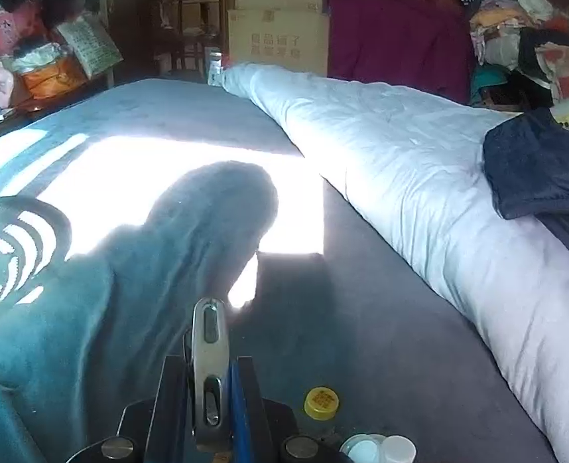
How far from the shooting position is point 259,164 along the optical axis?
29.73 inches

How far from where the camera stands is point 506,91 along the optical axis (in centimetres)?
146.7

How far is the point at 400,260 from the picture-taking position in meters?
0.546

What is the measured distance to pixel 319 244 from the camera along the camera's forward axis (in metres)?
0.557

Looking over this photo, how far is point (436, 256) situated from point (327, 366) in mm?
201

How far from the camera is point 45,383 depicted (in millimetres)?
303

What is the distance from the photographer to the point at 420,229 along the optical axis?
0.508 metres

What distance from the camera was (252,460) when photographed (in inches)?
2.96

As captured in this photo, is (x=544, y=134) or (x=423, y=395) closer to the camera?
(x=423, y=395)

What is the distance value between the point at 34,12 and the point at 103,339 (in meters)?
1.851

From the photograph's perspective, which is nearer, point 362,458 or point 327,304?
point 362,458

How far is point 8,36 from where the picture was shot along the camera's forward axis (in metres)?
1.369

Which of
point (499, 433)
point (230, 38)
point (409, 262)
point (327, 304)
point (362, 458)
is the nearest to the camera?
point (362, 458)

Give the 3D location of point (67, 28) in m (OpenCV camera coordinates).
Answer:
(-1.019, -1.047, 1.647)

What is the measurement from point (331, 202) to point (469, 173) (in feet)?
0.750

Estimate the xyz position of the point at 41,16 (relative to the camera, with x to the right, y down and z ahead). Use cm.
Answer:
(-110.2, -108.2, 152.1)

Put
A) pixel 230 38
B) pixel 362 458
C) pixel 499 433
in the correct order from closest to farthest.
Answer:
pixel 362 458 → pixel 499 433 → pixel 230 38

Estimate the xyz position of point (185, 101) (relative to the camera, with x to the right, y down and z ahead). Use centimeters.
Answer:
(-26.9, -37.1, 109.7)

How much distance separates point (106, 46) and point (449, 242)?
6.702ft

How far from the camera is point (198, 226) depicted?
0.558 m

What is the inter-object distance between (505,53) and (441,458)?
152.4cm

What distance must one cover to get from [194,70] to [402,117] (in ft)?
10.527
